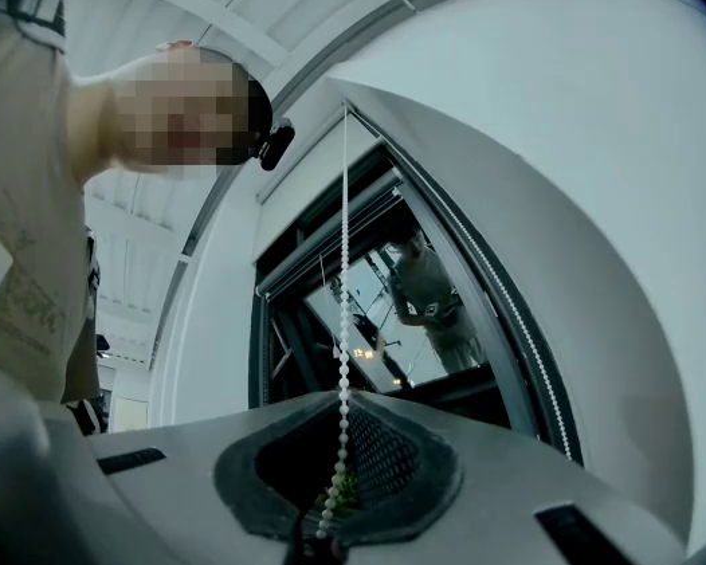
A straight line from the surface at (385, 130) to the surface at (202, 371) would be 0.973 m long.
Measured from the camera, the farther of the surface at (278, 372) and the surface at (385, 130) is the surface at (278, 372).
As for the surface at (501, 373) and the surface at (328, 124), the farther away is the surface at (328, 124).
distance from the surface at (222, 388) to the surface at (528, 207) is roughly 0.786 m
The distance of the surface at (501, 373) from the surface at (278, 372) is about 0.719 m.
